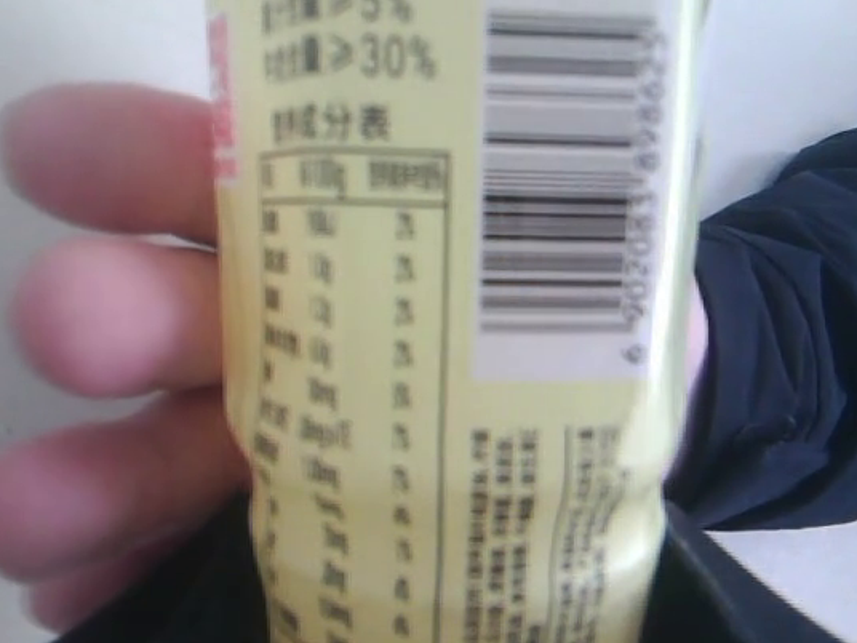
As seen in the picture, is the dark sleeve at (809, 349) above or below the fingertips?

above

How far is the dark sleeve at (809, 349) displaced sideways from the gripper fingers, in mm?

right 109 millimetres

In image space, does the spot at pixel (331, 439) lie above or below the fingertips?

above

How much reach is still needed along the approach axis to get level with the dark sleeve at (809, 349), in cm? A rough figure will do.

13 centimetres

